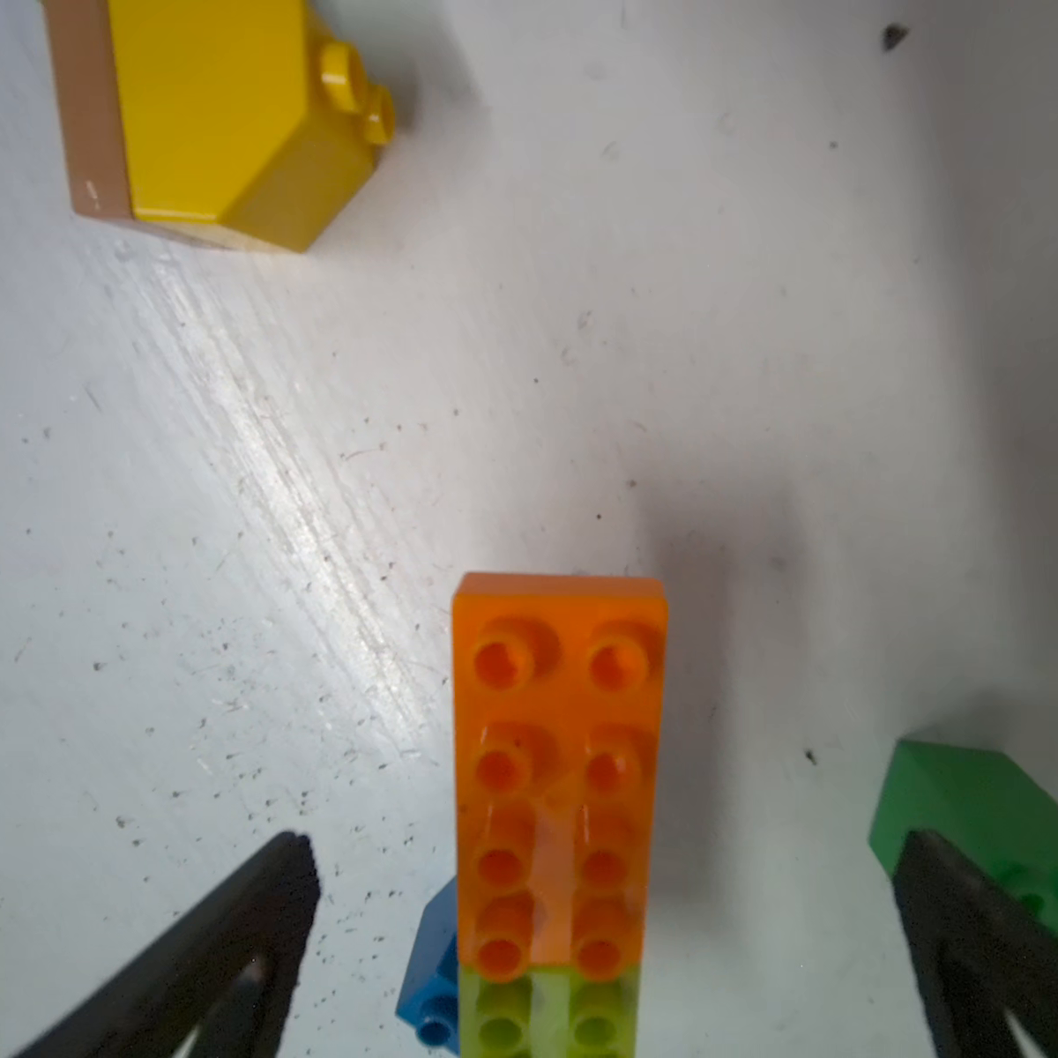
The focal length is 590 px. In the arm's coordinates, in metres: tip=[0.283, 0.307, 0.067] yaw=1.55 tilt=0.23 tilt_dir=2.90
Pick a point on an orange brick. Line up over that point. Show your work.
Orange brick: at (556, 733)
Spot straight below the gripper: (602, 861)
Error right in the picture ≈ -0.007 m
Error up in the picture ≈ 0.021 m
Picture right, in the arm's axes = (cos(yaw), sin(yaw)) = (cos(1.55), sin(1.55)) = (0.021, 1.000)
Picture up, in the arm's axes = (-sin(yaw), cos(yaw)) = (-1.000, 0.021)
Move = error right × picture right + error up × picture up = -0.007 × (0.021, 1.000) + 0.021 × (-1.000, 0.021) = (-0.021, -0.007) m
Goal = tip + move = (0.283, 0.307) + (-0.021, -0.007) = (0.262, 0.300) m
Distance to move = √((-0.021)² + (-0.007)²) = 0.022 m
Lined up before the move (within 0.02 m)? 0.022 ≥ 0.02, so no
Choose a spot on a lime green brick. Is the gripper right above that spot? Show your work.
Lime green brick: at (548, 1012)
Spot straight below the gripper: (602, 861)
Error right in the picture ≈ -0.009 m
Error up in the picture ≈ -0.032 m
Picture right, in the arm's axes = (cos(yaw), sin(yaw)) = (cos(1.55), sin(1.55)) = (0.021, 1.000)
Picture up, in the arm's axes = (-sin(yaw), cos(yaw)) = (-1.000, 0.021)
Move = error right × picture right + error up × picture up = -0.009 × (0.021, 1.000) + (-0.032) × (-1.000, 0.021) = (0.032, -0.010) m
Goal = tip + move = (0.283, 0.307) + (0.032, -0.010) = (0.315, 0.297) m
Distance to move = √(0.032² + (-0.010)²) = 0.034 m
Lined up (within 0.02 m)? 0.034 ≥ 0.02, so no
